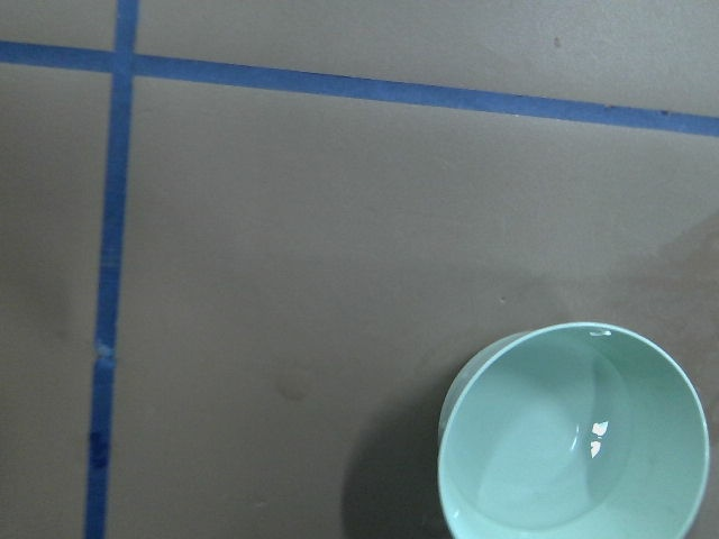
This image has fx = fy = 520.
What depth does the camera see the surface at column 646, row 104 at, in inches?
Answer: 10.3 inches
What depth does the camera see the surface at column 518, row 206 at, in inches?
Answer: 10.2 inches
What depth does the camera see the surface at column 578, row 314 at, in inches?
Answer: 10.4 inches
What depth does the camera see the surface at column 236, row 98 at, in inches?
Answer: 9.6 inches
